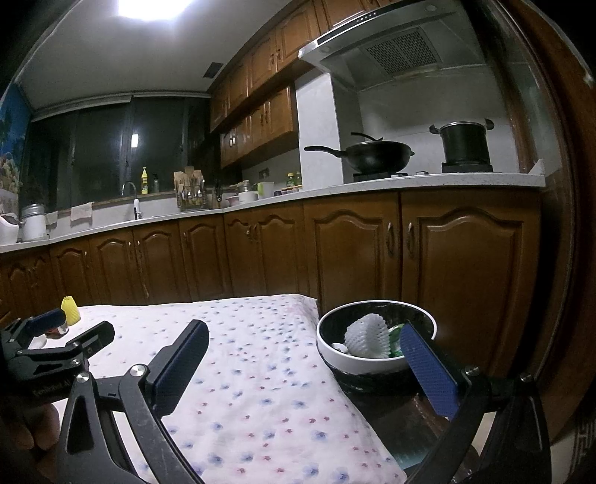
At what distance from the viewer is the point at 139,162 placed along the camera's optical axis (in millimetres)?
1716

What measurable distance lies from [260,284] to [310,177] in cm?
74.2

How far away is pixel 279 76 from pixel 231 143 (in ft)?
3.174

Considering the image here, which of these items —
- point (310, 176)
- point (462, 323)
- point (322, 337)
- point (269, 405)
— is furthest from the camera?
point (310, 176)

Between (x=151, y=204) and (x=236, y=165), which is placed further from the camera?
(x=236, y=165)

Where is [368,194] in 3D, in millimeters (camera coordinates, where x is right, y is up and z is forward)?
(224, 210, 749)

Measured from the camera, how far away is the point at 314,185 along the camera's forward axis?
53.09 inches

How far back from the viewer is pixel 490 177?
40.9 cm

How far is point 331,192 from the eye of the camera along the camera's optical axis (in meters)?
0.846

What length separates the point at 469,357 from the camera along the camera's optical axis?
1.809ft

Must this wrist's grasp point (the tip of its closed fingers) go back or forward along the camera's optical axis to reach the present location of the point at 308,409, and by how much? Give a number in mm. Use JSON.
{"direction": "forward", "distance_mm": 88}

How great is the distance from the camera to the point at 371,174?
0.955 metres

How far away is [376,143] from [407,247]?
47.2cm

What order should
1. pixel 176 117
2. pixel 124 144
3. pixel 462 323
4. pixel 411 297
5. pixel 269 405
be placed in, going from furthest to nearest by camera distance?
pixel 176 117 → pixel 124 144 → pixel 411 297 → pixel 462 323 → pixel 269 405

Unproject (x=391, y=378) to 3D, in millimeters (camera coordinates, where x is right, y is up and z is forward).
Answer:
(120, -167, 262)

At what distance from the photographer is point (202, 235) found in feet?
5.230

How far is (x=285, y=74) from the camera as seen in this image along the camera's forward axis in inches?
47.57

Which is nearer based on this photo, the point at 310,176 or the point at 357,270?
the point at 357,270

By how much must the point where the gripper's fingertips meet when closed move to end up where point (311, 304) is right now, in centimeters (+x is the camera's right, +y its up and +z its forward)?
(2.0, -9.2, 46.1)

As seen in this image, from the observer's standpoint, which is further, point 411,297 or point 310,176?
point 310,176

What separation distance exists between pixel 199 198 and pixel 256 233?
0.934 m

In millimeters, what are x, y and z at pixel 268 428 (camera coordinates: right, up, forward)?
(-37, -186, 193)

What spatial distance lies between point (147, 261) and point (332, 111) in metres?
1.535

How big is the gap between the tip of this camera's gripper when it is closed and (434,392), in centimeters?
8.2

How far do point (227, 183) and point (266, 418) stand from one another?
246.8 centimetres

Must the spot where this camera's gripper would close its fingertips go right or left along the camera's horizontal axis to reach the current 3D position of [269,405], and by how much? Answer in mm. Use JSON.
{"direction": "left", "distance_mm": 41}

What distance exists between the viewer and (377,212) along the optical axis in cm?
73.9
